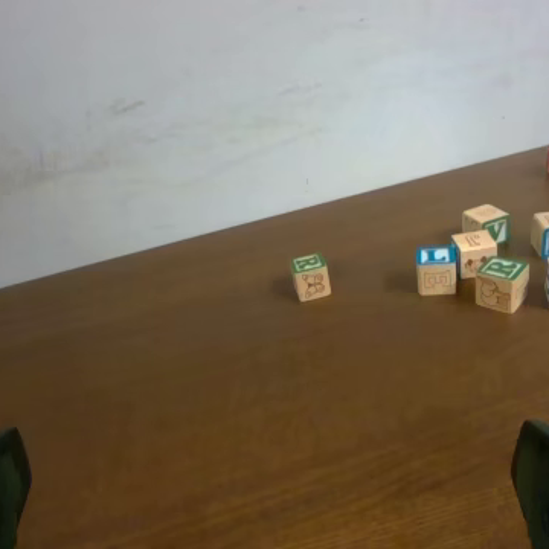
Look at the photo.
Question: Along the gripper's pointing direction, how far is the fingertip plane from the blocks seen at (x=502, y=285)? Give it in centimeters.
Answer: About 26.3 centimeters.

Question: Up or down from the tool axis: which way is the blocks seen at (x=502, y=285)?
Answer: Down.

